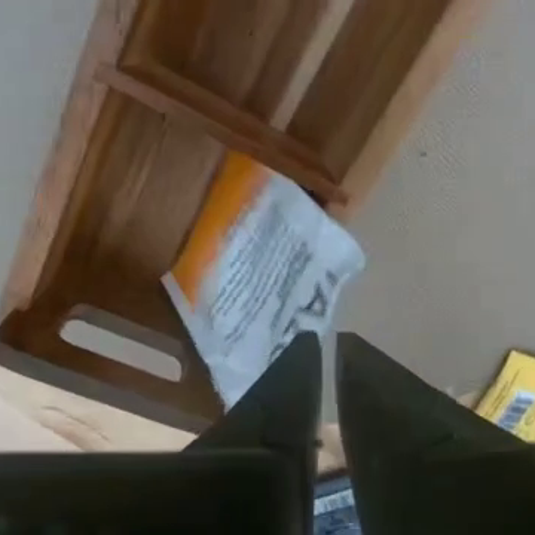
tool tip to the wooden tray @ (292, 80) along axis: 7 cm
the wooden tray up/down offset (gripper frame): Up: 6 cm
